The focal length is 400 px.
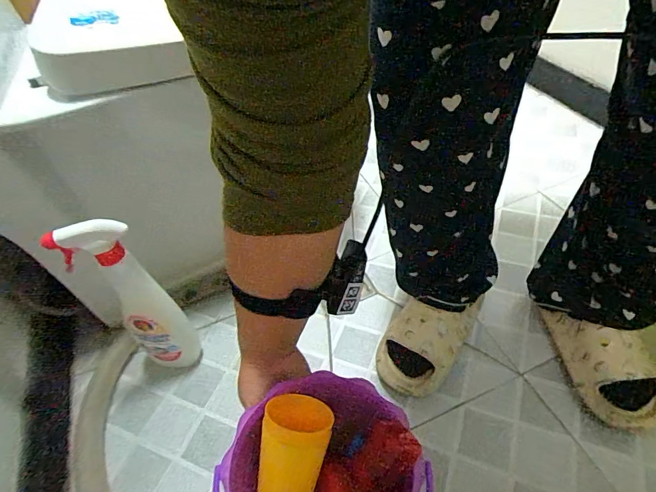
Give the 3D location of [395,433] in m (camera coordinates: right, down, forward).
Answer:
(0.055, 0.152, 0.322)

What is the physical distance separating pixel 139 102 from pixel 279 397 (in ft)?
1.742

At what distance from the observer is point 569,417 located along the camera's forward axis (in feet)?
1.768

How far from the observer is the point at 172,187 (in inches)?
29.14

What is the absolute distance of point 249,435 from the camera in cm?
33.0

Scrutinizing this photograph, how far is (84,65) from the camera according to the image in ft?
1.798

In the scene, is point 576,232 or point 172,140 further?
point 172,140

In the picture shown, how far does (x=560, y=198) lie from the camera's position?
0.946 metres

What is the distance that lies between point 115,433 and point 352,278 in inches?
18.38

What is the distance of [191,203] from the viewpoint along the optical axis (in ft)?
2.617

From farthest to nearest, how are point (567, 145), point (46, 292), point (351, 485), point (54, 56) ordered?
point (567, 145), point (46, 292), point (54, 56), point (351, 485)

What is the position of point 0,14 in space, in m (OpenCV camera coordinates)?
(-0.467, -0.331, 0.566)

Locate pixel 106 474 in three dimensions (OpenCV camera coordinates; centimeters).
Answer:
(-30.5, 31.4, 54.5)

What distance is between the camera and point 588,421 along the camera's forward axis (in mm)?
530

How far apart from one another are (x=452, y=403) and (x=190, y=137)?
66.1 cm

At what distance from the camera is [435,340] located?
56.7cm

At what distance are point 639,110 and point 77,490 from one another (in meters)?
0.786

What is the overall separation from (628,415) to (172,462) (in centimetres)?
61.0

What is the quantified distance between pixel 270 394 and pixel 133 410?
0.377 meters

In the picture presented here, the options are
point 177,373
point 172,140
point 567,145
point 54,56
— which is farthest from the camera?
point 567,145

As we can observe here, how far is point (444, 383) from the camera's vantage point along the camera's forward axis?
22.92 inches

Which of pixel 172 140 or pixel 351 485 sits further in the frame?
pixel 172 140

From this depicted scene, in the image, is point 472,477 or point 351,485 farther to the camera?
point 472,477
